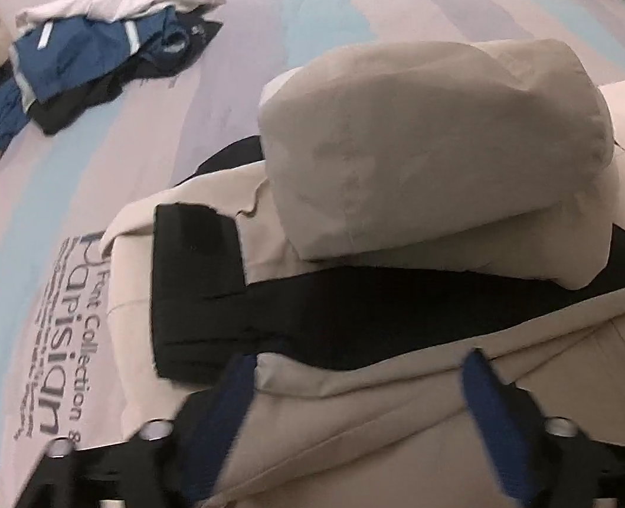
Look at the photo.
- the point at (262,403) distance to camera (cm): 15
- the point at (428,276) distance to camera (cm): 18
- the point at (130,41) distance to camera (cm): 54
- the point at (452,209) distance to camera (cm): 13
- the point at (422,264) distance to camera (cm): 18
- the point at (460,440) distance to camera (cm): 14
